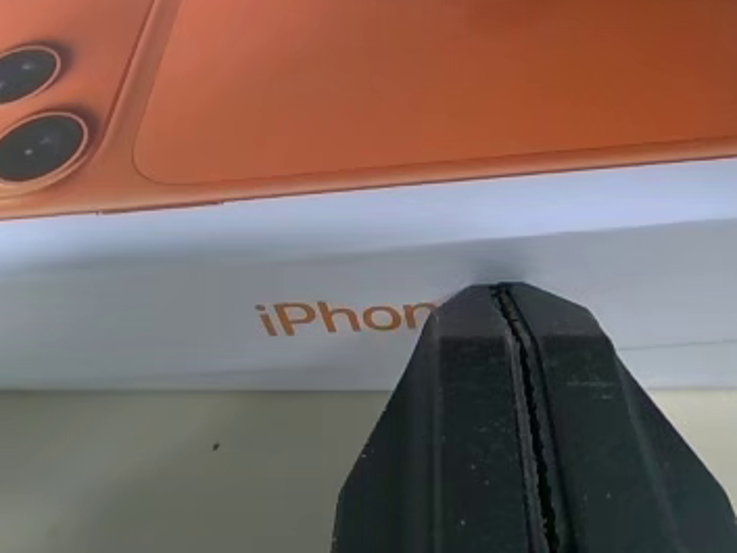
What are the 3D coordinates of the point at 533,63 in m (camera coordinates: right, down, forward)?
(0.021, -0.028, 0.105)

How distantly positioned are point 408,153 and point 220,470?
57mm

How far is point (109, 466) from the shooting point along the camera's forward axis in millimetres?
127

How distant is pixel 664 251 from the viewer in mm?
92

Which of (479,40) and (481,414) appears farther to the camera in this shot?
(479,40)

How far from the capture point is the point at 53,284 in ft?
0.345

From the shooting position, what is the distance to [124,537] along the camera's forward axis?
0.122m

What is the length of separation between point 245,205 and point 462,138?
0.027 m

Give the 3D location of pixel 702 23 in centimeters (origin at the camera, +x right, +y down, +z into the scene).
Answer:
(4.4, -3.3, 10.4)

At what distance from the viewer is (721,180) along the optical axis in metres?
0.089

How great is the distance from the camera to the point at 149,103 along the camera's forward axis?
11.5 cm

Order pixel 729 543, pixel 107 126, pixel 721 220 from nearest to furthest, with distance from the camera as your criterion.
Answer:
pixel 729 543
pixel 721 220
pixel 107 126

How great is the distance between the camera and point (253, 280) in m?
0.101

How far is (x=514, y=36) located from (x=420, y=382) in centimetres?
5.6

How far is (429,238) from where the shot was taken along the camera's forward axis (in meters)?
0.092

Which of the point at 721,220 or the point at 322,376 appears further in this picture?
the point at 322,376

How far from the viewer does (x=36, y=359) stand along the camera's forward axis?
125 millimetres

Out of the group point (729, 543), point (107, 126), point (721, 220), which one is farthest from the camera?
point (107, 126)

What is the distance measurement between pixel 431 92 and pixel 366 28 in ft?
0.059

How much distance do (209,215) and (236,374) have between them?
0.107 ft

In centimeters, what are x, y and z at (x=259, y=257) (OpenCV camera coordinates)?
(-1.2, -0.2, 9.7)

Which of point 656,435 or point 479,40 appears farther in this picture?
point 479,40

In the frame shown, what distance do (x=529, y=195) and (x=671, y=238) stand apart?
0.016 m
